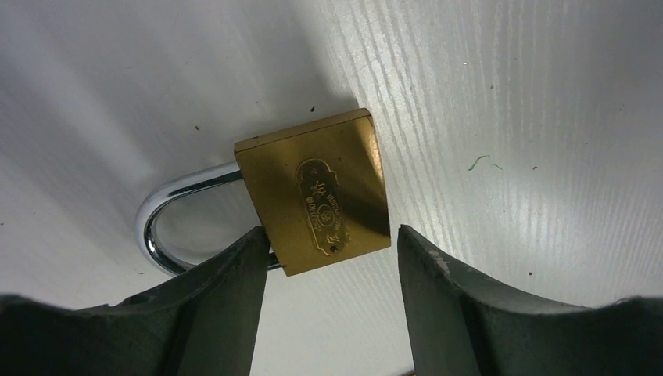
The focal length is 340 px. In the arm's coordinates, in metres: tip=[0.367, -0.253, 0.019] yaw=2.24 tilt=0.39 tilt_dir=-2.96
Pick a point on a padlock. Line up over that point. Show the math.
Padlock: at (317, 204)
Going straight down, the gripper lands at: (332, 231)
Error right in the picture: about -0.007 m
Error up in the picture: about 0.021 m
Picture right, in the arm's axes = (cos(yaw), sin(yaw)) = (cos(2.24), sin(2.24)) = (-0.620, 0.784)
Picture up, in the arm's axes = (-sin(yaw), cos(yaw)) = (-0.784, -0.620)
Move = error right * picture right + error up * picture up = -0.007 * (-0.620, 0.784) + 0.021 * (-0.784, -0.620) = (-0.012, -0.019) m
Target = tip + move = (0.367, -0.253) + (-0.012, -0.019) = (0.355, -0.272) m
Length of the move = sqrt((-0.012)^2 + (-0.019)^2) = 0.022 m
Lined up already (within 0.02 m)? 0.022 >= 0.02, so no
